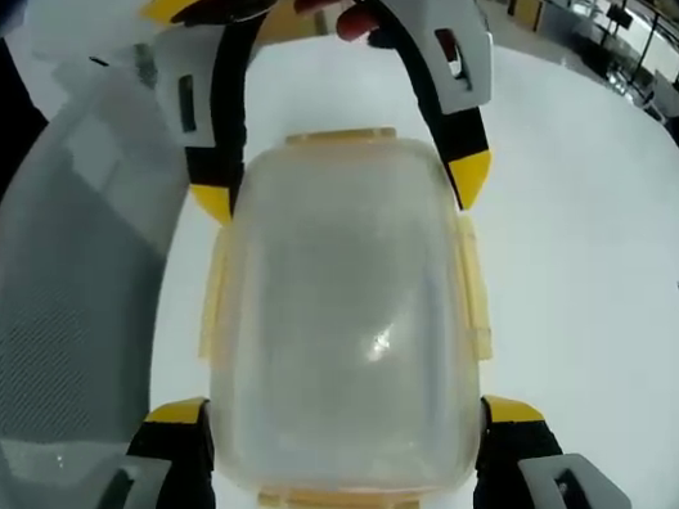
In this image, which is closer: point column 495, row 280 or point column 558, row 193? point column 495, row 280
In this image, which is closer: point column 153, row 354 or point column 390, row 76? point column 153, row 354
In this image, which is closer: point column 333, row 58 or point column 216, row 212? point column 216, row 212
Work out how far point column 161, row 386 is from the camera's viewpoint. 16.2 centimeters
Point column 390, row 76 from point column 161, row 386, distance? 41.0 centimeters
